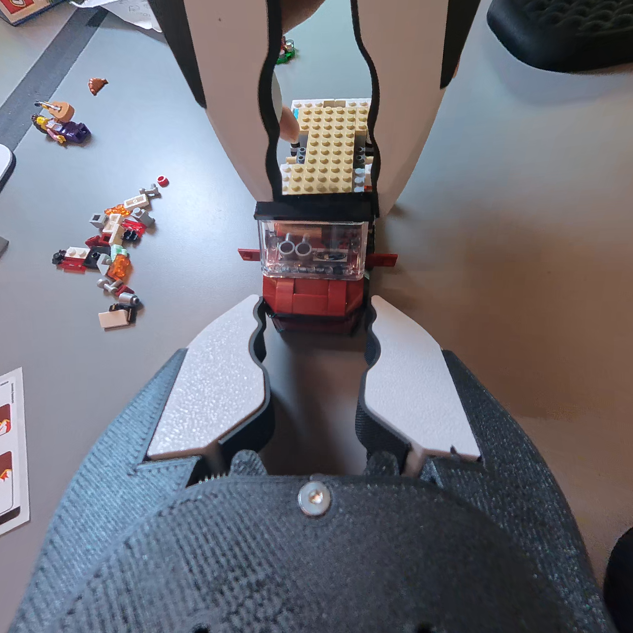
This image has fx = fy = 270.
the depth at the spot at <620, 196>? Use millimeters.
172 mm
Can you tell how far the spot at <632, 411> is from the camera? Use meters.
0.128 m
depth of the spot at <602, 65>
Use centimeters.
21.4 cm
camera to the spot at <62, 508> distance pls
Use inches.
2.0 in
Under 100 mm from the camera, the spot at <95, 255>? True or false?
false
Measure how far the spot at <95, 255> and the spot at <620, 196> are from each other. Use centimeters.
35.0 cm
